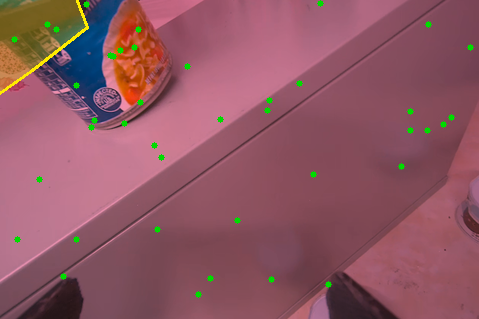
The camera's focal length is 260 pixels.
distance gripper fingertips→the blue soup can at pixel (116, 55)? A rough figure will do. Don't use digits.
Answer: thirteen centimetres
